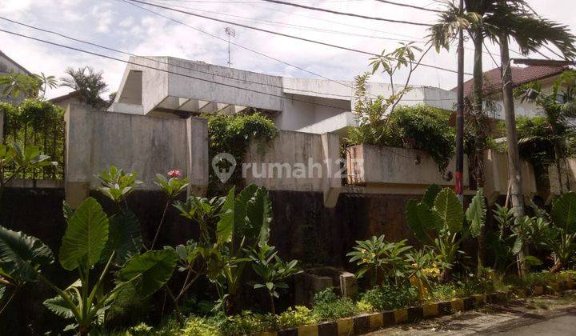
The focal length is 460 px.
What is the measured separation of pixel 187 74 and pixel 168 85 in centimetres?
103

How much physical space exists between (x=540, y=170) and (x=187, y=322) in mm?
11902

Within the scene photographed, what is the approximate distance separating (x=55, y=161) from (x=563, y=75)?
1214cm

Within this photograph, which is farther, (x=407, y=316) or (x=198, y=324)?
(x=407, y=316)

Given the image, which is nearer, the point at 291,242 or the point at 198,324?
the point at 198,324

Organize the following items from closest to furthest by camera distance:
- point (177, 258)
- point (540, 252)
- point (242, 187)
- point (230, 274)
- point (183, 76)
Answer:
point (177, 258) → point (230, 274) → point (242, 187) → point (540, 252) → point (183, 76)

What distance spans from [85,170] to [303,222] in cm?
411

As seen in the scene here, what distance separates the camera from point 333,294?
7.38m

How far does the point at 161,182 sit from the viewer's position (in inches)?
257

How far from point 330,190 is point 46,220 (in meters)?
5.14

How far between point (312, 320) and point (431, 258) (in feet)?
9.80

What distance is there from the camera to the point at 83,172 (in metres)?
6.86

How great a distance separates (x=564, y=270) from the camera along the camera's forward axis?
11.3 metres

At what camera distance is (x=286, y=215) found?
8820 millimetres

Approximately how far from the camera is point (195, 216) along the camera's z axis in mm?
7223

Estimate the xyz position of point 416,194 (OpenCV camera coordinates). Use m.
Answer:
(3.11, 0.63, 11.05)

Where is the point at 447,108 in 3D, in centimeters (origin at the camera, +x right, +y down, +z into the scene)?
(614, -229, 1755)

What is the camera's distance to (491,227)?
40.1 feet

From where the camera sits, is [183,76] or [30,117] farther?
[183,76]

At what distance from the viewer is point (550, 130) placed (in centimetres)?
1280

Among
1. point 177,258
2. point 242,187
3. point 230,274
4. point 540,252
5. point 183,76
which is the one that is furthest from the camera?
point 183,76

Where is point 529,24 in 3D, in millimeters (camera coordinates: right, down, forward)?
(5396, -3213, 10211)

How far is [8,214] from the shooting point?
6.34 m
